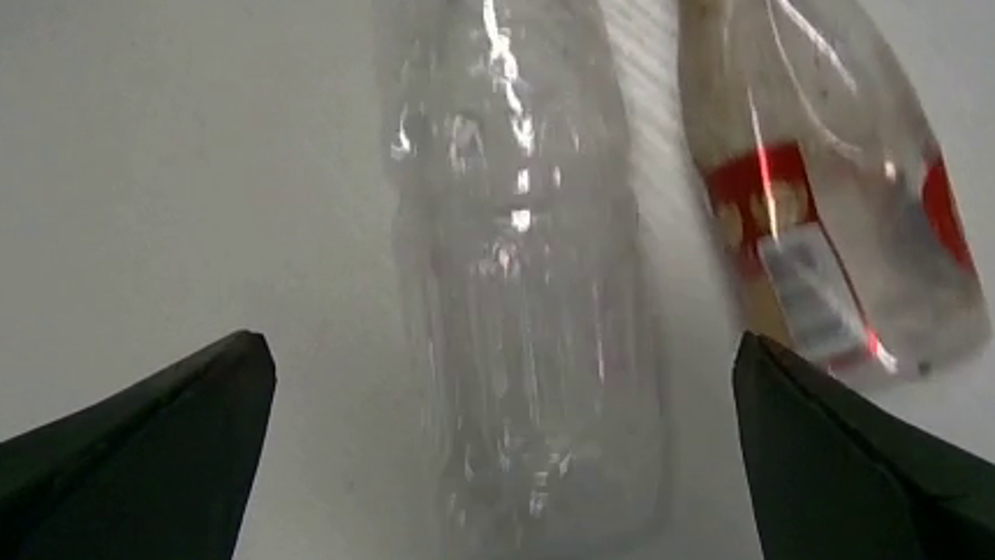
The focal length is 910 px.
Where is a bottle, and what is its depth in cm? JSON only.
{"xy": [813, 149], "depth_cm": 22.0}
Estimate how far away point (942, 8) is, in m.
0.256
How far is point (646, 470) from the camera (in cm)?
26.5
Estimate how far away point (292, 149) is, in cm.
28.9
